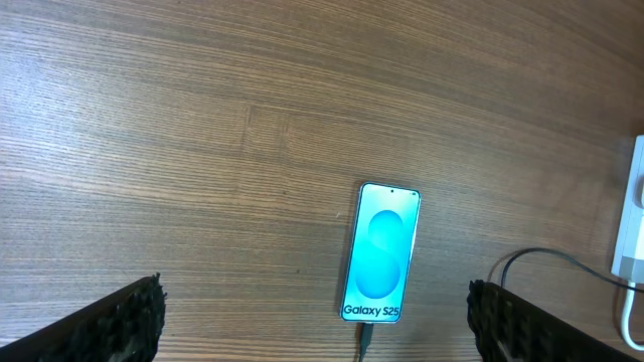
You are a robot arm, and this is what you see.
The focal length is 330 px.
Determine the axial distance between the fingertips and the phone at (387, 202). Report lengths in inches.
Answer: Approximately 9.0 inches
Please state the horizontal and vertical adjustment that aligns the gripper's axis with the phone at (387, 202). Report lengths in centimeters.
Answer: Right by 6.9 centimeters, down by 9.8 centimeters
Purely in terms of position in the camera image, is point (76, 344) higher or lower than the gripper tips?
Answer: Lower
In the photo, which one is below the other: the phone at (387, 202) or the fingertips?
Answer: The fingertips
